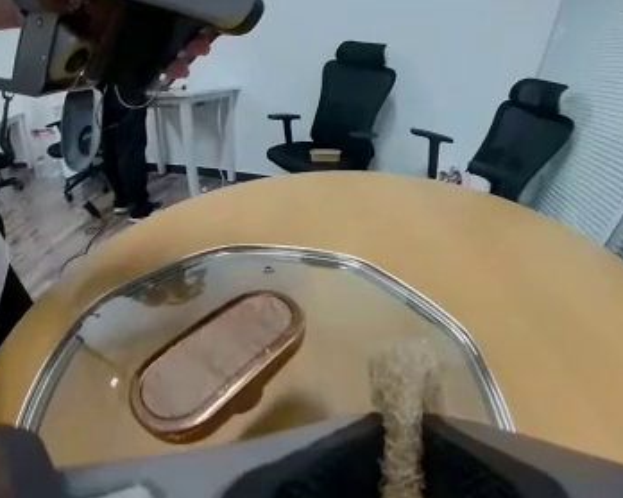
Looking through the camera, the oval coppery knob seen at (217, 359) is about 9.9 centimeters away.
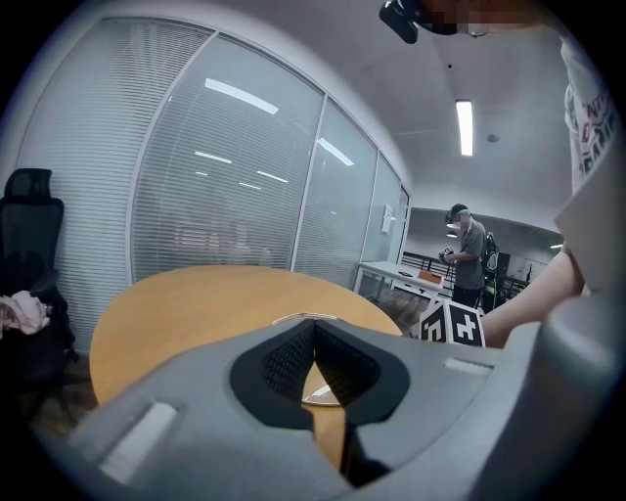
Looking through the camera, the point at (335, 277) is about 166.1 centimeters away.
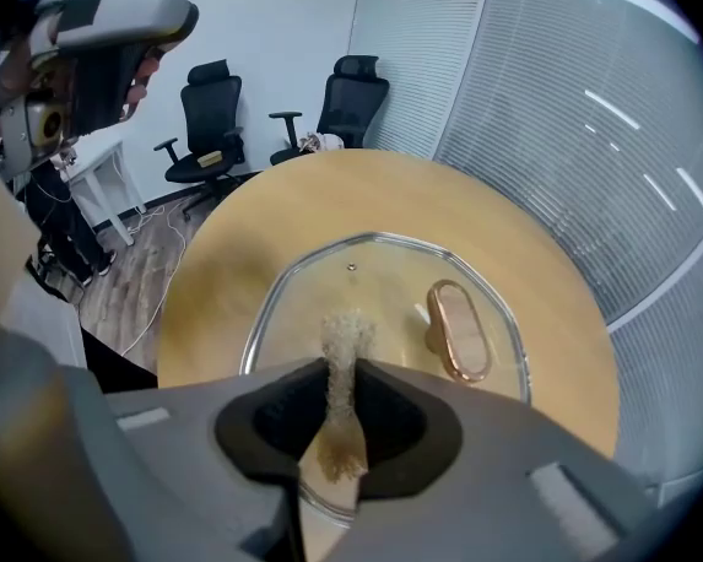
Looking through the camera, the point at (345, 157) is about 44.1 centimeters away.
